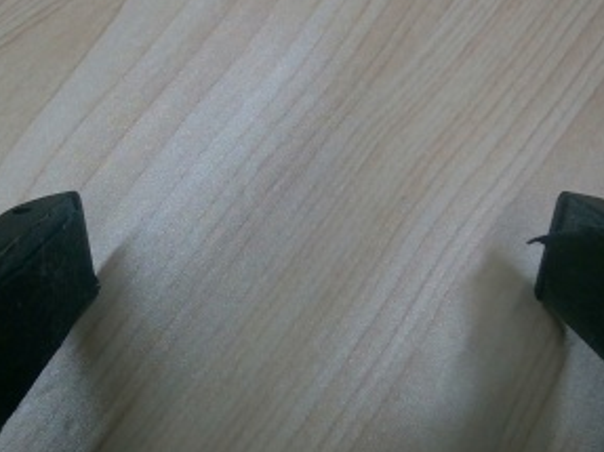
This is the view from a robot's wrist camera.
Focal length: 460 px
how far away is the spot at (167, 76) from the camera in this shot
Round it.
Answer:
Somewhere near 11 cm.
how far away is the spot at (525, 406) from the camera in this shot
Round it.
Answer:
Somewhere near 9 cm.
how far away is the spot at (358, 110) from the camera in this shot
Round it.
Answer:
Somewhere near 11 cm.
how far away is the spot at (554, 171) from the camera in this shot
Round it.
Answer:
Somewhere near 11 cm.
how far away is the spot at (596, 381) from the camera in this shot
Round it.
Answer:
Somewhere near 9 cm.
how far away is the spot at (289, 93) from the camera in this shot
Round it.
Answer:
Somewhere near 11 cm.
